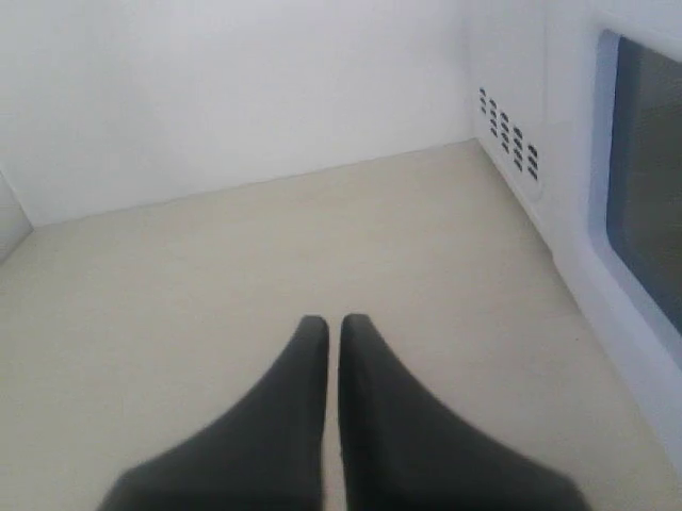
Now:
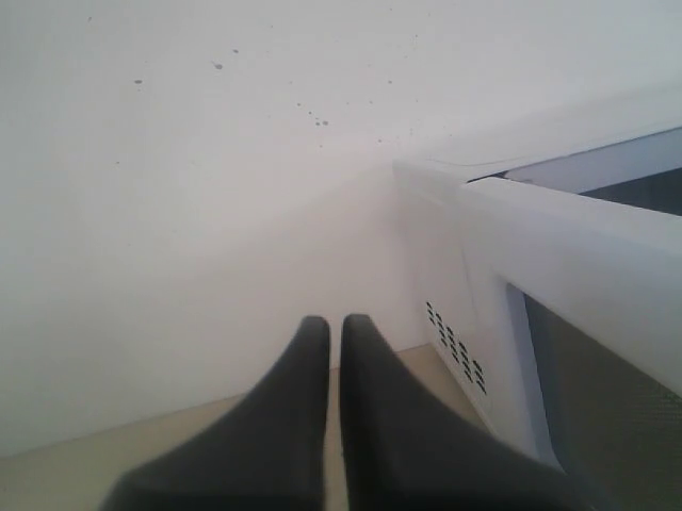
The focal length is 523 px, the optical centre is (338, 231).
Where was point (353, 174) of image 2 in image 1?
out of view
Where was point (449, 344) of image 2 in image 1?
[500, 133]
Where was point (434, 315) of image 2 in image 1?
[487, 103]
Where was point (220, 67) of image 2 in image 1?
out of view
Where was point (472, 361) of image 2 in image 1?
[527, 146]
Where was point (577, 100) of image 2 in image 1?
out of view
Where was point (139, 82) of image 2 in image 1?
out of view
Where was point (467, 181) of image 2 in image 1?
out of view
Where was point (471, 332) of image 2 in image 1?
[533, 112]
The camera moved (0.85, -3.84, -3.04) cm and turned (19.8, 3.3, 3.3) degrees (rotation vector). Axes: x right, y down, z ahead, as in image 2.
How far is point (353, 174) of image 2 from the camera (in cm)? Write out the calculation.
In image 1: out of view, so can't triangulate
Estimated depth ≈ 56.1 cm
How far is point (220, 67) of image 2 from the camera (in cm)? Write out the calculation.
In image 1: out of view, so can't triangulate
Estimated depth ≈ 51.3 cm
